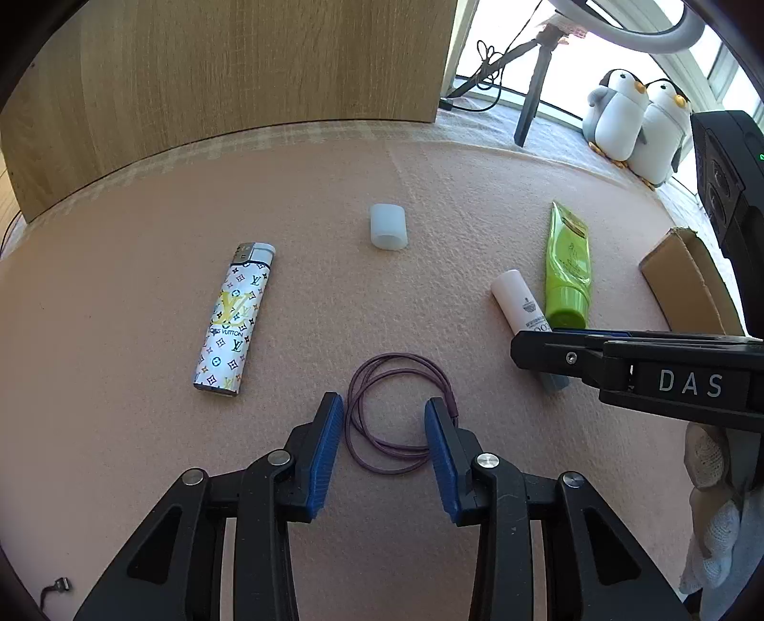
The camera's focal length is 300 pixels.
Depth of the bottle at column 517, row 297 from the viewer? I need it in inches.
6.1 inches
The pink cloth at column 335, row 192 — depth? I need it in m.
0.188 meters
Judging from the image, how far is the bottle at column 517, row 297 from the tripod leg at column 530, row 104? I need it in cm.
29.5 centimeters
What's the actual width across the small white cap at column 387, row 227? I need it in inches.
0.9 inches
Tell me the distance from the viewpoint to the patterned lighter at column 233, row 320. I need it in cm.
12.5 centimeters
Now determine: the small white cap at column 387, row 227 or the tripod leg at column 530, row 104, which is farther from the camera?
the tripod leg
